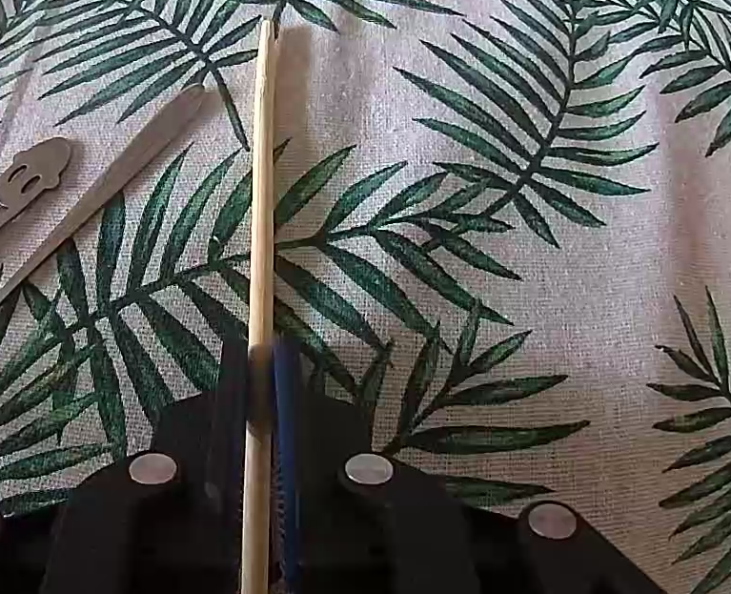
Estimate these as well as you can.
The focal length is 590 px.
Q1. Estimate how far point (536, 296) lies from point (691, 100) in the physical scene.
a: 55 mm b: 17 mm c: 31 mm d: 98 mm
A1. d: 98 mm

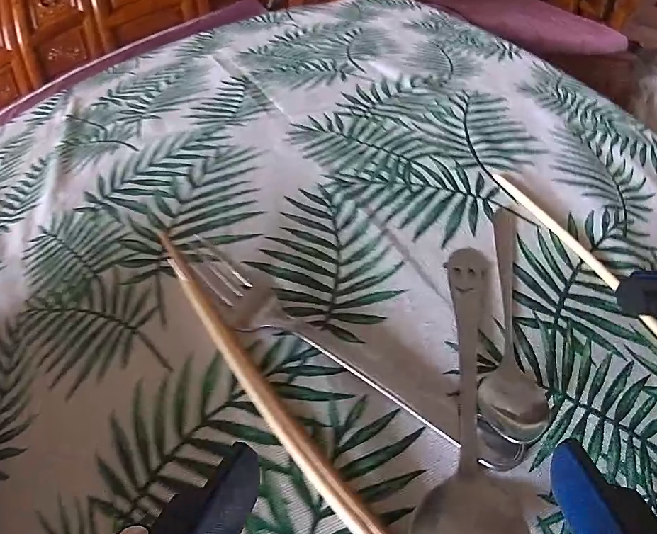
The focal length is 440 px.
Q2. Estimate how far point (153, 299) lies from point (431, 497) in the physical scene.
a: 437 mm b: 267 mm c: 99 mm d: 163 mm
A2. d: 163 mm

